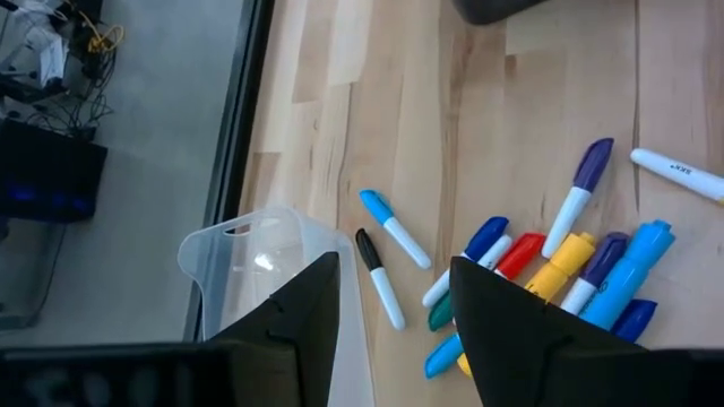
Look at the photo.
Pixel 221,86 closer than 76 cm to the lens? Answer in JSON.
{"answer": false}
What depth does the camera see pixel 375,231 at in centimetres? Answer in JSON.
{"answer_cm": 31.8}
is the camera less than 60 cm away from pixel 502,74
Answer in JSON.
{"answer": true}
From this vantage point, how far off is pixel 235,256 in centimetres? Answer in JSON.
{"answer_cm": 37.8}
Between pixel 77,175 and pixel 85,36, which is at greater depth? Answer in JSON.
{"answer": "pixel 85,36"}
